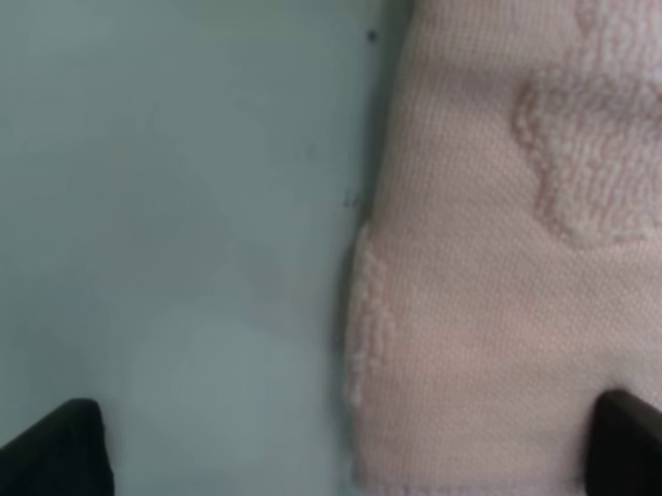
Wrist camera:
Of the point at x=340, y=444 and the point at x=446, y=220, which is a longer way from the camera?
The point at x=340, y=444.
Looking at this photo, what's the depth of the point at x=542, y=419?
4.5 in.
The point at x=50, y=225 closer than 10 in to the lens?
Yes.
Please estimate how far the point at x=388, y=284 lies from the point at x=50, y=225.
2.5 in.
